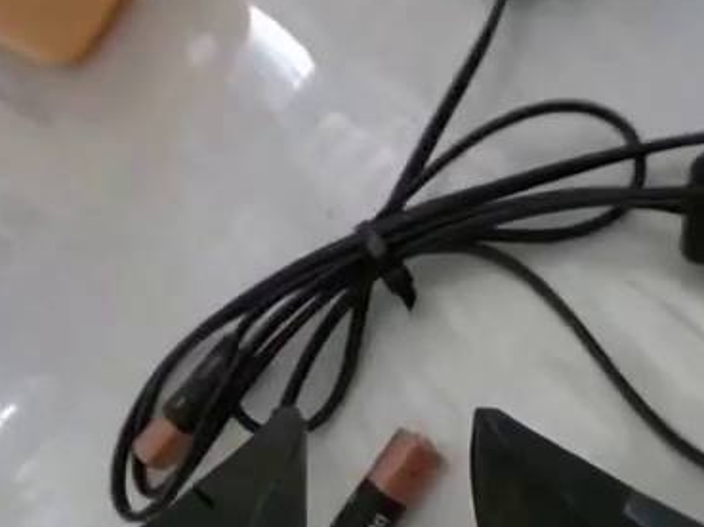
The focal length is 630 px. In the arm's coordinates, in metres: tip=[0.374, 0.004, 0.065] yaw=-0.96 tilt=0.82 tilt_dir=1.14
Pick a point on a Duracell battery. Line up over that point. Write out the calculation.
Duracell battery: pixel (369, 526)
Spot straight below the gripper: (508, 475)
Error right in the picture: about -0.036 m
Error up in the picture: about -0.013 m
Picture right, in the arm's axes = (cos(yaw), sin(yaw)) = (cos(-0.96), sin(-0.96)) = (0.574, -0.819)
Picture up, in the arm's axes = (-sin(yaw), cos(yaw)) = (0.819, 0.574)
Move = error right * picture right + error up * picture up = -0.036 * (0.574, -0.819) + (-0.013) * (0.819, 0.574) = (-0.031, 0.022) m
Target = tip + move = (0.374, 0.004) + (-0.031, 0.022) = (0.343, 0.026) m
Distance to move = sqrt((-0.031)^2 + 0.022^2) = 0.038 m
Lined up before moving (within 0.02 m)? 0.038 >= 0.02, so no
